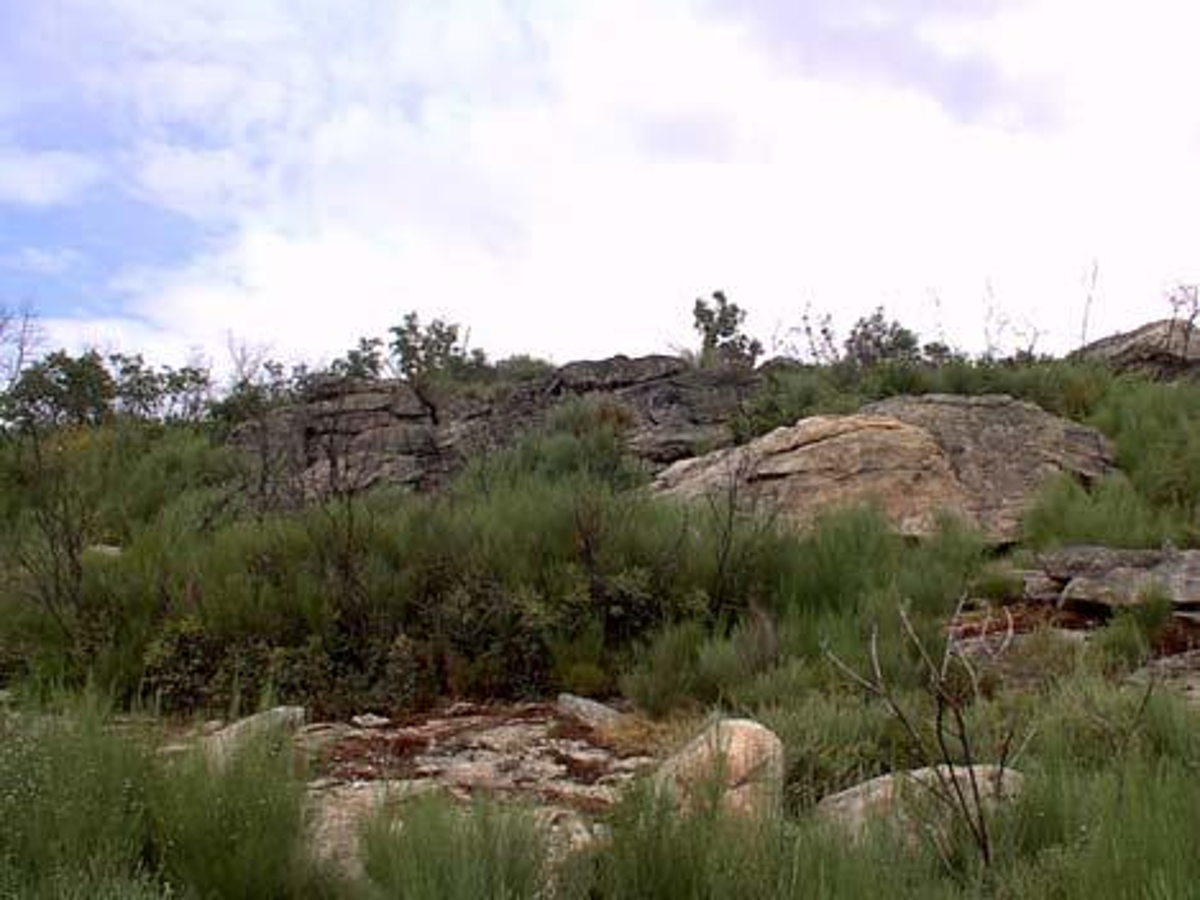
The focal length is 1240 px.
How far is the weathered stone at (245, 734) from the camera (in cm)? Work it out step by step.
Edges: (205, 754), (303, 707)
Physical size ≈ 35.2 cm
Apparent size = √((303 - 205)² + (754 - 707)²) = 109 px
Depth = focal length · physical size / apparent size = 1240 · 35.2 / 109 = 400.4 cm
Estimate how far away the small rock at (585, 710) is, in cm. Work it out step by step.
Edges: (555, 700), (621, 724)
Physical size ≈ 35.6 cm
Apparent size = √((621 - 555)² + (724 - 700)²) = 70 px
Depth = focal length · physical size / apparent size = 1240 · 35.6 / 70 = 630.6 cm
